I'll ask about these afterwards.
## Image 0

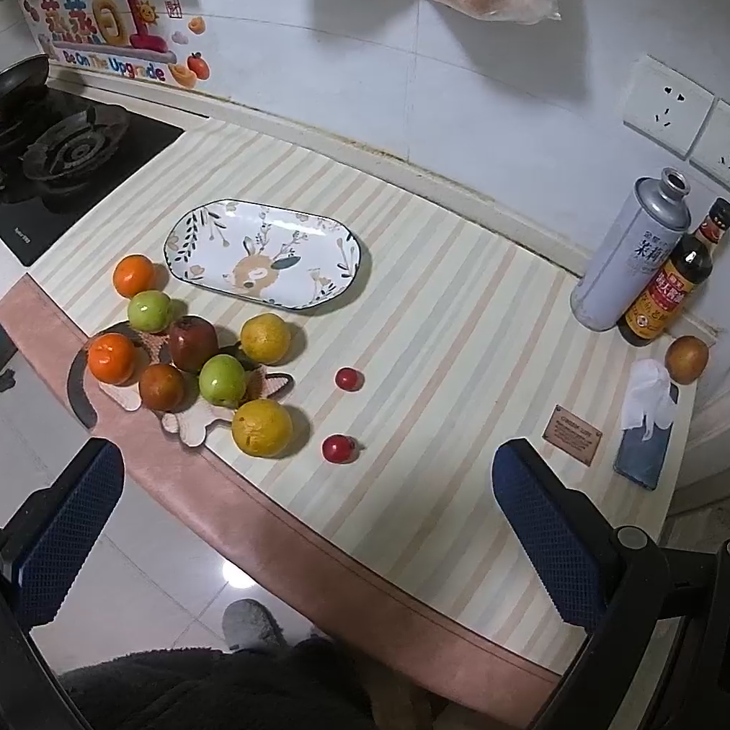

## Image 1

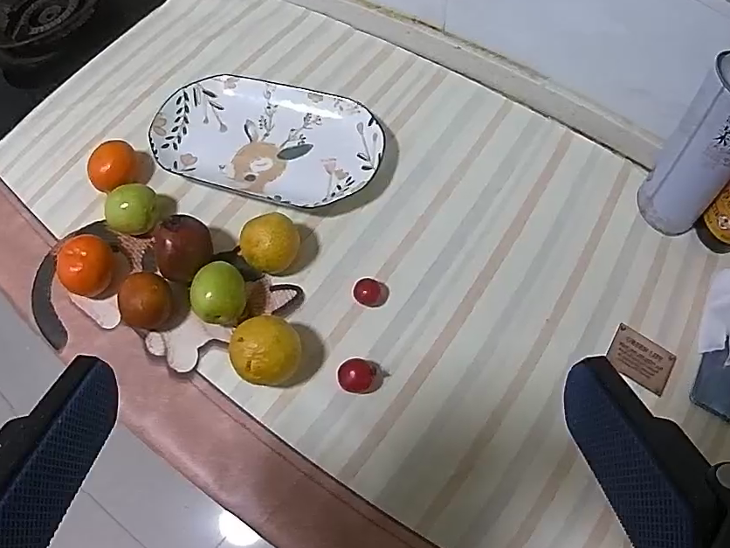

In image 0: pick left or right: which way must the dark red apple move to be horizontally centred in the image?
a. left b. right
b
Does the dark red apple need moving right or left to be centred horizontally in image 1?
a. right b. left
a
